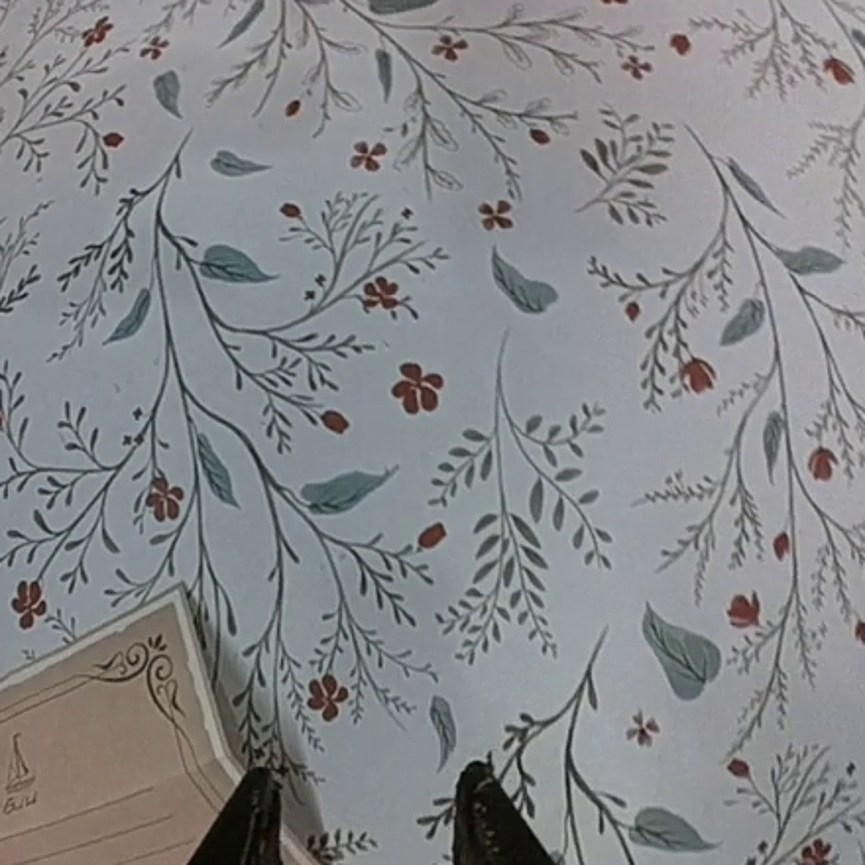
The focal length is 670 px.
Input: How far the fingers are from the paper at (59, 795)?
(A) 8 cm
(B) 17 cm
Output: (B) 17 cm
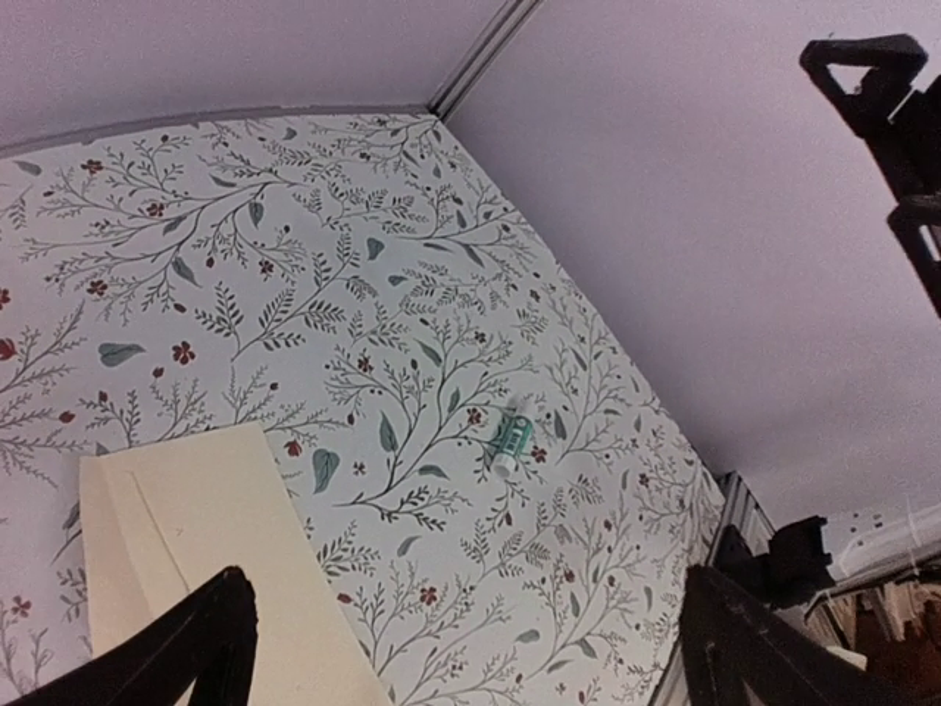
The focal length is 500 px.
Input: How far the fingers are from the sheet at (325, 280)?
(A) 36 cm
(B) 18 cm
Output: (A) 36 cm
